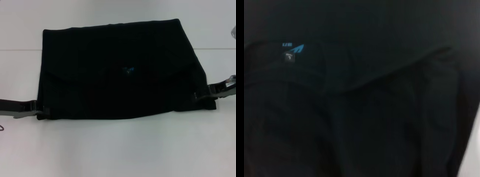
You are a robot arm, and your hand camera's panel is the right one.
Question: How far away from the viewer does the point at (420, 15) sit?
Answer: 11.1 in

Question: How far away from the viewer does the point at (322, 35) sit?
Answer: 12.5 in

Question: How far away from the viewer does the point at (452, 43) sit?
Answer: 10.1 in

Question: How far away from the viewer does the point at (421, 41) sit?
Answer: 10.6 in

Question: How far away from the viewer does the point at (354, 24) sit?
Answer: 12.1 in

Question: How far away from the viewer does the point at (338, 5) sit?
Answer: 13.0 in

